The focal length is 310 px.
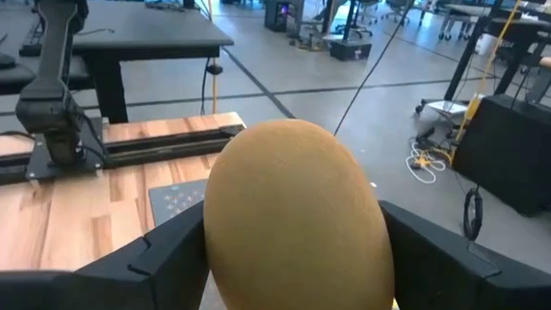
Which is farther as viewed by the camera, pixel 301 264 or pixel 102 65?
pixel 102 65

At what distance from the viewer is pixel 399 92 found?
3.58m

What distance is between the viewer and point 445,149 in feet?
8.19

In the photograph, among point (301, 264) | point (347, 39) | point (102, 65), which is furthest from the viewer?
point (347, 39)

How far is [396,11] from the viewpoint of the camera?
5.98 m

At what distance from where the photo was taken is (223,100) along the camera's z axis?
292.7cm

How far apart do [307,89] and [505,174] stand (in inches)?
76.82

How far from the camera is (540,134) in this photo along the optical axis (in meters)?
1.82

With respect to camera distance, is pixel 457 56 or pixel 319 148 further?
pixel 457 56

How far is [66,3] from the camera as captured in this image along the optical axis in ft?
2.04

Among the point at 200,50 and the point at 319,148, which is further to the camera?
the point at 200,50

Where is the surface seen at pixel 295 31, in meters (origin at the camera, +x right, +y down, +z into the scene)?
(0.303, -1.909, 4.836)

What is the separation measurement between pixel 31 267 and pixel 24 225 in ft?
0.30

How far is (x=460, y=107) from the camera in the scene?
2870mm

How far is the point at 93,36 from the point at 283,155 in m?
0.99

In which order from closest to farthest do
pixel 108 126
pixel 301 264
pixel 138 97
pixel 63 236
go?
pixel 301 264 < pixel 63 236 < pixel 108 126 < pixel 138 97

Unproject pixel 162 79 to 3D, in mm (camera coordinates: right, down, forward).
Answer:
(-1157, -771, 3172)

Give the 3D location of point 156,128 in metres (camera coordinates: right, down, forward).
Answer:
(-0.297, -0.066, 0.776)

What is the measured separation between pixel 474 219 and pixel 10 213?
1922 mm

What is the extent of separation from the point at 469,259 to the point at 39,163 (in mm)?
715

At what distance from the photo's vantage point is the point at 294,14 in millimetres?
4898

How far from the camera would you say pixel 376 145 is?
2548 millimetres

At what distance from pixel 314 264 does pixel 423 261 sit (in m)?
0.03
